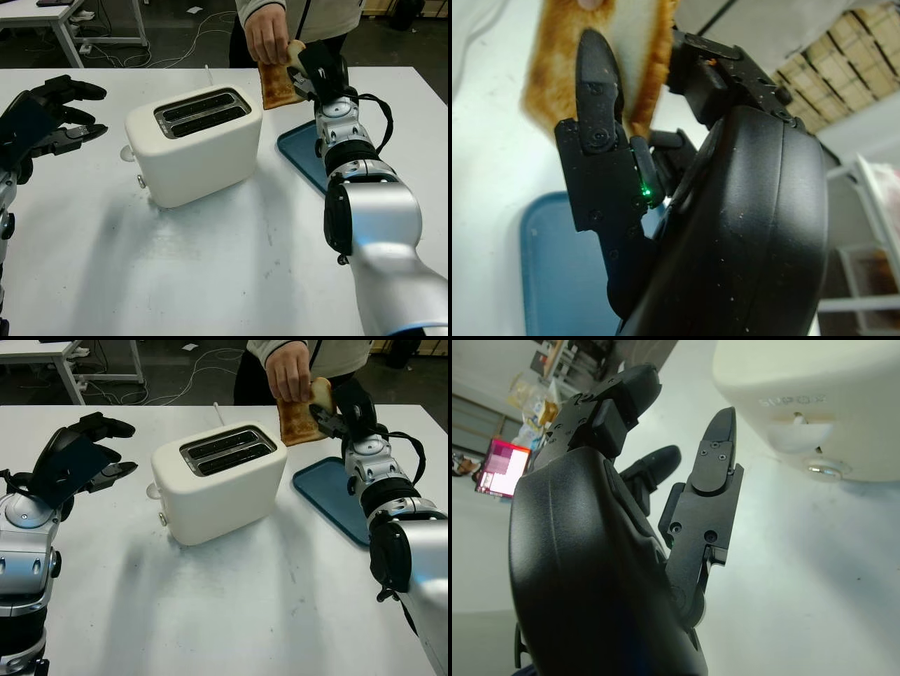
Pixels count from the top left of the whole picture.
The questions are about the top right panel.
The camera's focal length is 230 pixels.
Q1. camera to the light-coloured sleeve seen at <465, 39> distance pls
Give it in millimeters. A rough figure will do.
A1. 239 millimeters

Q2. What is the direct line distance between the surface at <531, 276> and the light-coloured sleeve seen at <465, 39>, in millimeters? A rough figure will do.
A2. 265 millimeters

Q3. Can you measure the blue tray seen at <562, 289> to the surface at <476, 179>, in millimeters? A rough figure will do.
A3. 125 millimeters

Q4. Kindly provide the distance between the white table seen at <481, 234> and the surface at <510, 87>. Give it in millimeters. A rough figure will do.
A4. 163 millimeters

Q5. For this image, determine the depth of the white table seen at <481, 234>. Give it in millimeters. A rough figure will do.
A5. 185 millimeters

